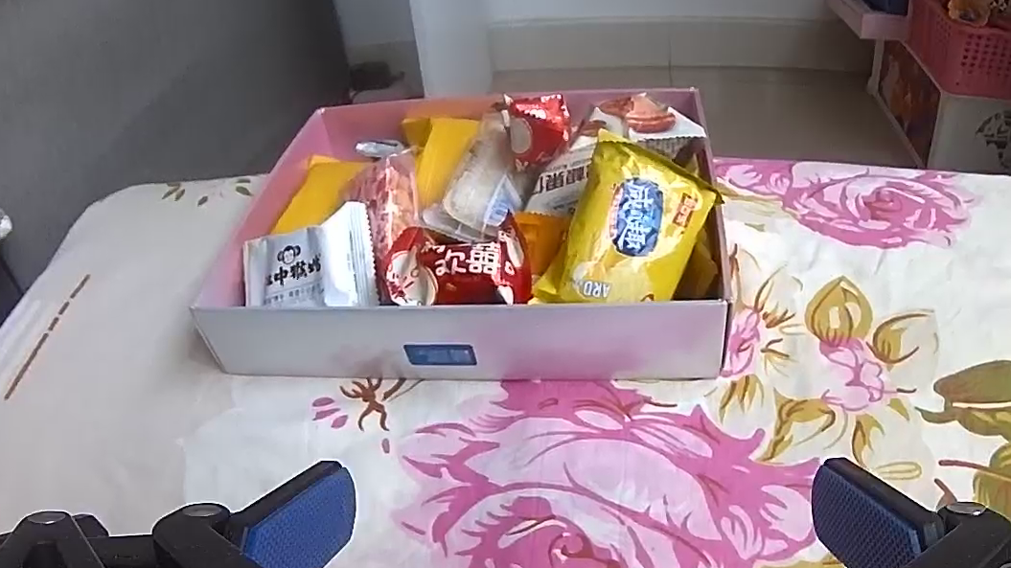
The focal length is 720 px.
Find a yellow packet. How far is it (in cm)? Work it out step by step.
Location: (642, 220)
Edge pixels: (600, 301), (662, 156)
Apparent span = √((662 - 600)² + (301 - 156)²) = 158 px
True span ≈ 6.9 cm
Depth = focal length × true span / apparent span = 720 × 6.9 / 158 = 31.4 cm
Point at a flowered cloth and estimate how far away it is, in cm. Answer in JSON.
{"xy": [920, 321], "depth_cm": 33.1}
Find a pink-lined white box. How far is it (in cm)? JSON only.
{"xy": [460, 347], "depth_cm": 30.3}
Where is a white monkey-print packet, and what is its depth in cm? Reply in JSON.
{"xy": [311, 268], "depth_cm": 31.4}
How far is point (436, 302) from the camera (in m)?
0.299
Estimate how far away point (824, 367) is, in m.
0.315
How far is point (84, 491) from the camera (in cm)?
27.6
